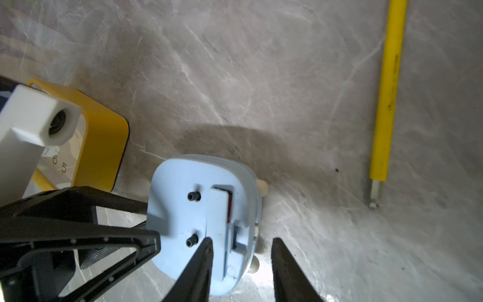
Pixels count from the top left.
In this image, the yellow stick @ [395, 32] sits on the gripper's right.
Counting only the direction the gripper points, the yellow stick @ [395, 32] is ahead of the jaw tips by 7 centimeters.
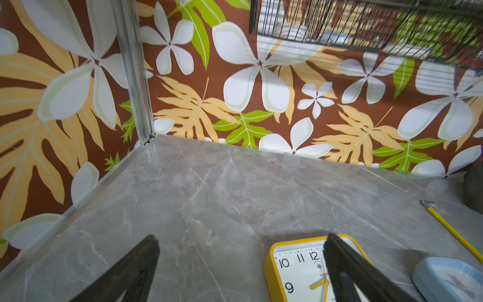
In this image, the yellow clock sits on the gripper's right.
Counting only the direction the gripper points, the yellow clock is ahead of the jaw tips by 6 centimeters.
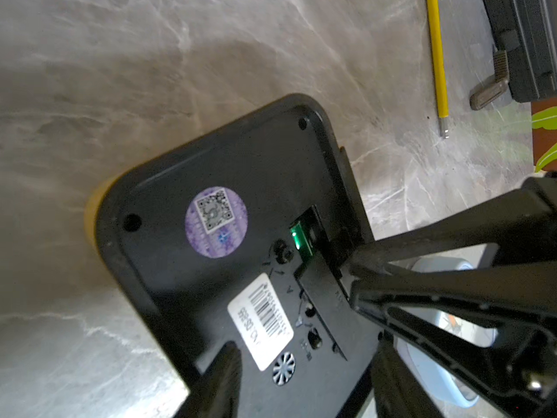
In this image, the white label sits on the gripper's left.
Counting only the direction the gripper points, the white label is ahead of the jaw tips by 2 centimeters.
